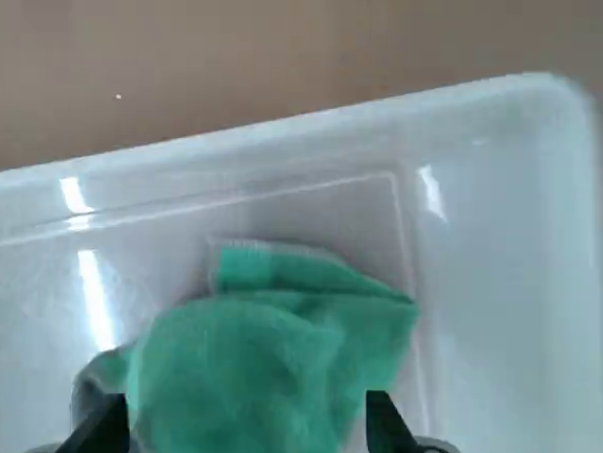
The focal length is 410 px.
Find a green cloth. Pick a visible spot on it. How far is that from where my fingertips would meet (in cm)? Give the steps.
Where the fingertips would meet: at (251, 394), depth ≈ 15.6 cm
Green cloth: at (245, 382), depth ≈ 15.6 cm
Ahead = object depth − fingertip depth = 15.6 − 15.6 = 0.0 cm
Right of the fingertips ≈ -0.2 cm
Down from the fingertips ≈ -0.4 cm
Total distance = √(ahead² + right² + down²) = √(0.0² + (-0.2)² + (-0.4)²) = 0.4 cm
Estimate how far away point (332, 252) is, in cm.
19.7
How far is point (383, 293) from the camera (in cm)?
18.9
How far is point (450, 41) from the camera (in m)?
0.184
